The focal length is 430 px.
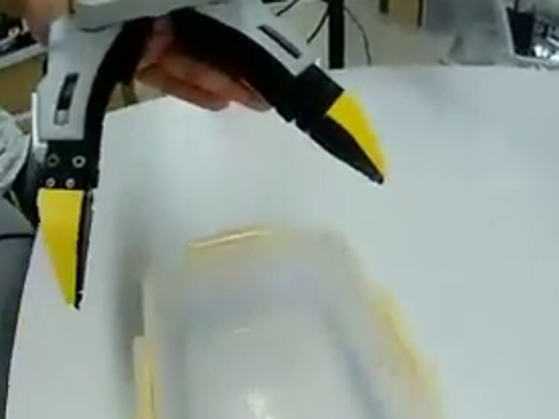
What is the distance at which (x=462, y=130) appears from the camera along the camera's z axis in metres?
0.487

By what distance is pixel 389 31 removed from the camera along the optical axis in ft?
12.100

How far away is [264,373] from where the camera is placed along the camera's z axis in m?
0.235

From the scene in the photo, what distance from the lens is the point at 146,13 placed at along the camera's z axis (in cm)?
18.3

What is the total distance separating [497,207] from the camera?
0.358 m

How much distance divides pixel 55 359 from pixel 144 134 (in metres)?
0.335

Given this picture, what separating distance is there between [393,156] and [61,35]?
1.122ft

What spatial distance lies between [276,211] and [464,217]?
164 mm

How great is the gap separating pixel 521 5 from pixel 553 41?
549 millimetres

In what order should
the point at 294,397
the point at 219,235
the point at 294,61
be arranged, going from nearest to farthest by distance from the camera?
1. the point at 294,61
2. the point at 294,397
3. the point at 219,235

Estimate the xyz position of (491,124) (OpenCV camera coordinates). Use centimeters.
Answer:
(27.4, -12.1, 50.7)

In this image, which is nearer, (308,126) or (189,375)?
(308,126)

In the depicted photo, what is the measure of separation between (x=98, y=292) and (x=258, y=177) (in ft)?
0.613

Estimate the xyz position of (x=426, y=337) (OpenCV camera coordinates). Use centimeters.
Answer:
(9.3, 7.8, 24.8)

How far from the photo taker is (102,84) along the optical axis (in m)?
0.181

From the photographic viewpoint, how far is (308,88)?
20.0 centimetres

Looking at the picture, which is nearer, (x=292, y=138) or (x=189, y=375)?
(x=189, y=375)

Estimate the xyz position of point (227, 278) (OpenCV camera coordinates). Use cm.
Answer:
(-3.7, 4.9, 30.3)

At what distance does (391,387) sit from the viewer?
22.1 cm

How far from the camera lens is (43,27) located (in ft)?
0.632

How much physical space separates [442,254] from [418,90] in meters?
0.370

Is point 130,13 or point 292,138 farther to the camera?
point 292,138

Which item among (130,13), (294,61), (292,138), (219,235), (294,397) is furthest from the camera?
(292,138)
